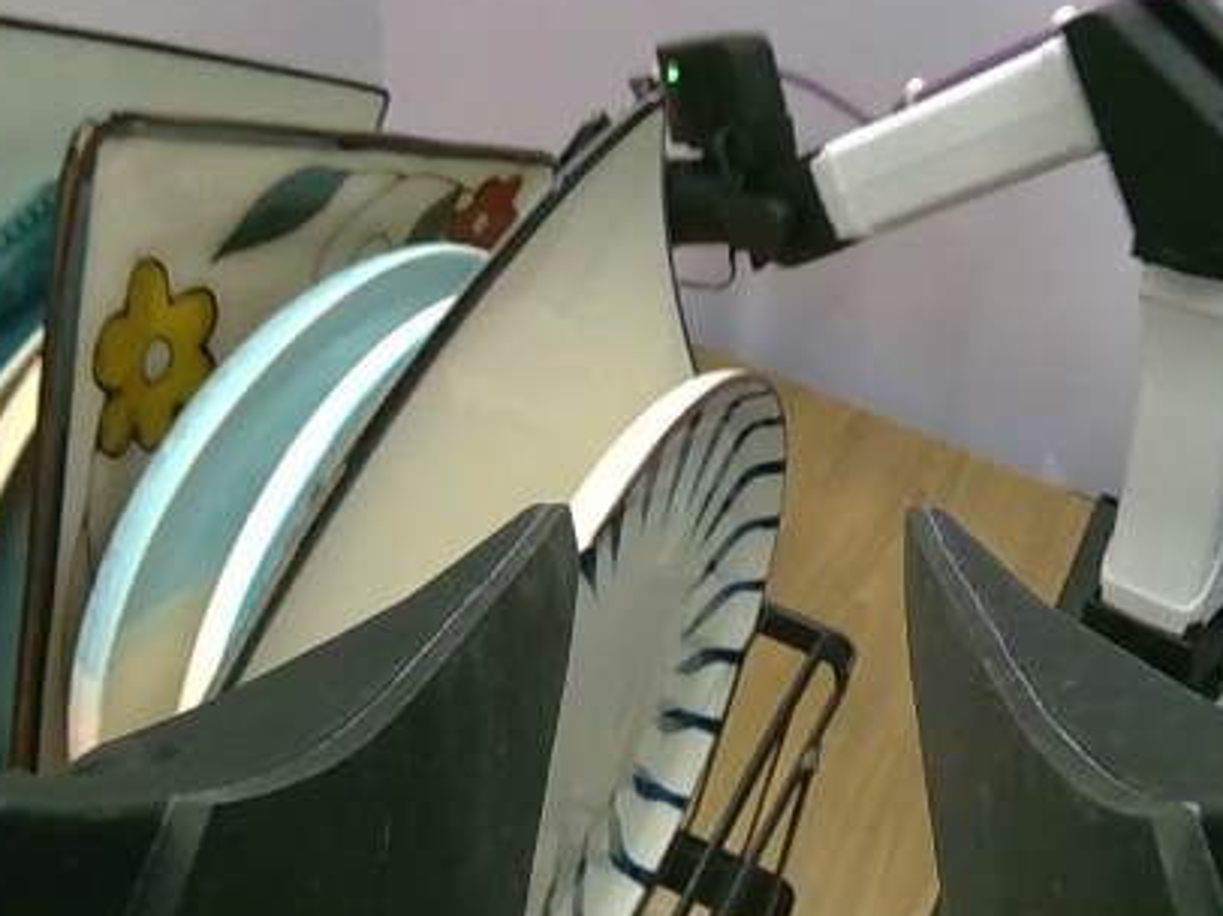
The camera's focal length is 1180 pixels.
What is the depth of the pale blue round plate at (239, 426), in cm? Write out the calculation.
Real span ~ 13.3 cm
Edges: (69, 718), (389, 255)
Span in the image = sqrt((389 - 69)**2 + (718 - 255)**2) = 563 px
Distance = focal length * real span / span in the image = 1180 * 13.3 / 563 = 27.9 cm
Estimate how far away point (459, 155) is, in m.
0.370
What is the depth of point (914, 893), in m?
0.625
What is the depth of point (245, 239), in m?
0.302
